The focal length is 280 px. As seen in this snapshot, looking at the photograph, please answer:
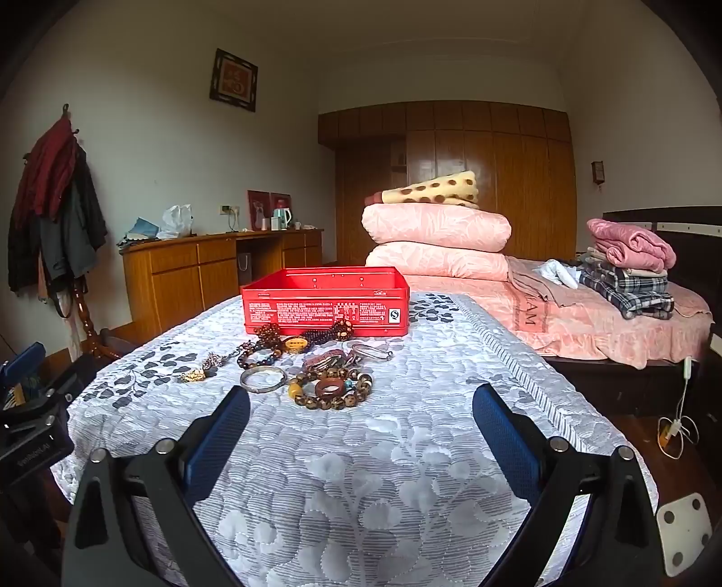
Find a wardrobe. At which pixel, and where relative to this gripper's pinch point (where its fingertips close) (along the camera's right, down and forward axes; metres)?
(511, 177), offset (1.935, -1.716, 2.775)

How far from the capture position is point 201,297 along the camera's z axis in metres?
1.682

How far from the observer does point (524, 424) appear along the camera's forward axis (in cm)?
7.4

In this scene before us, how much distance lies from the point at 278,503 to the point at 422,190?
124.1 cm

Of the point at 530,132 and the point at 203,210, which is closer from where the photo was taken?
the point at 203,210

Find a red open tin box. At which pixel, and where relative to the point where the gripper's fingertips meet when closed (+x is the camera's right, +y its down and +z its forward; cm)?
(325,302), offset (-5.0, -4.3, 24.8)

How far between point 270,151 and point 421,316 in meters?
3.181

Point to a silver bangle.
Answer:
(264, 378)

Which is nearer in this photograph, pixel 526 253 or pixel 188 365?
pixel 188 365

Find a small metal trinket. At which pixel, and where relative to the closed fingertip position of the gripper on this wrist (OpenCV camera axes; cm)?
[198,372], offset (-18.3, 3.5, 13.6)

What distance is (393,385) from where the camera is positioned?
0.263m

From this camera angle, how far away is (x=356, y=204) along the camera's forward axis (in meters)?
4.237

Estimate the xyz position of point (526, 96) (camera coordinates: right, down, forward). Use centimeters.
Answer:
(224.8, -287.4, 243.9)

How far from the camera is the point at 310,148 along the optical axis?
352.2 centimetres

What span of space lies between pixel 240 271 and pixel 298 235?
89.1 centimetres

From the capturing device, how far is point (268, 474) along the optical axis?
0.145 meters

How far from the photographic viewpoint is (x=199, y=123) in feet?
5.772

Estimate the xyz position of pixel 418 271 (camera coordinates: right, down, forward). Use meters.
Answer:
(0.243, -0.156, 1.160)

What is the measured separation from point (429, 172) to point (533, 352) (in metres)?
3.559

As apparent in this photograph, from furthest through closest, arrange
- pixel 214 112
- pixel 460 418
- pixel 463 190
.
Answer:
pixel 214 112
pixel 463 190
pixel 460 418

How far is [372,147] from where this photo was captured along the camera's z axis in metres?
3.884
